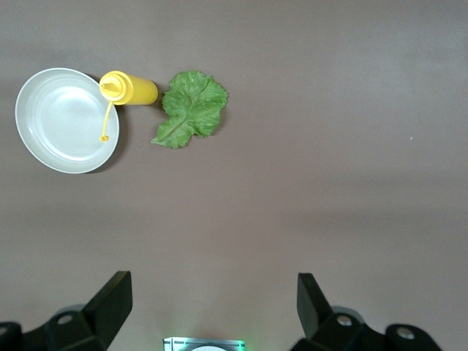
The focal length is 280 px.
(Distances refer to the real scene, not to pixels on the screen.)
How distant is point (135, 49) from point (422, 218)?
0.657 metres

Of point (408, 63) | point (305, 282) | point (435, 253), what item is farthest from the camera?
point (435, 253)

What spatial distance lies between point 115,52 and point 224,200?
1.144 feet

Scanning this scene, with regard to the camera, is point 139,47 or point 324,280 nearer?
point 139,47

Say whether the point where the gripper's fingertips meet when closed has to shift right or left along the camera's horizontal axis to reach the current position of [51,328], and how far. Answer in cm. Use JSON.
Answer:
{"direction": "left", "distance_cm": 5.6}

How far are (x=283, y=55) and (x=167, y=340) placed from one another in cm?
68.4

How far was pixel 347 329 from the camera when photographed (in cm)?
9.9

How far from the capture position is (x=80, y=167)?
560 millimetres

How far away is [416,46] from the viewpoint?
0.503 meters

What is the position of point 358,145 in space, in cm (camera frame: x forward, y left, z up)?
(54.8, -23.9, 6.2)

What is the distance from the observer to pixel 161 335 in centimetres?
67.2

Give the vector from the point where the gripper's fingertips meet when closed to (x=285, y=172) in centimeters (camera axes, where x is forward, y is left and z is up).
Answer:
(40.2, -11.0, 6.7)

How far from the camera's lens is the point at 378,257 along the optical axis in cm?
60.3

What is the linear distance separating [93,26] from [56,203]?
0.364 meters

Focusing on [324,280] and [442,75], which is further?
[324,280]

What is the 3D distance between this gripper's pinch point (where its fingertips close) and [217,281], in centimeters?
49.8

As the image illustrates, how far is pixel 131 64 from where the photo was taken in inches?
20.76

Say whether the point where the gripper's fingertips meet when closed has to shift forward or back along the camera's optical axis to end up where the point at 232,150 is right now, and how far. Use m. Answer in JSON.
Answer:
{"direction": "forward", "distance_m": 0.396}

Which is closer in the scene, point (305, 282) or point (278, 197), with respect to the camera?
point (305, 282)

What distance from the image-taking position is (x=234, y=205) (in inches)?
23.09

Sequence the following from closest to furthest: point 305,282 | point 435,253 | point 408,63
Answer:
1. point 305,282
2. point 408,63
3. point 435,253

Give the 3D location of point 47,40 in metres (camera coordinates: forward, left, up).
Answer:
(0.522, 0.350, 0.254)

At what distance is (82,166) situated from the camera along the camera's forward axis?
1.838ft

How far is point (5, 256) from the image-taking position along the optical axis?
24.98 inches

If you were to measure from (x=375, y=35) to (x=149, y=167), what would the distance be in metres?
0.490

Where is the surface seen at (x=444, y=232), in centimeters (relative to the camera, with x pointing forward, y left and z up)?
(58.5, -43.5, -11.7)

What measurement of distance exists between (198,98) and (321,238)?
37.8 cm
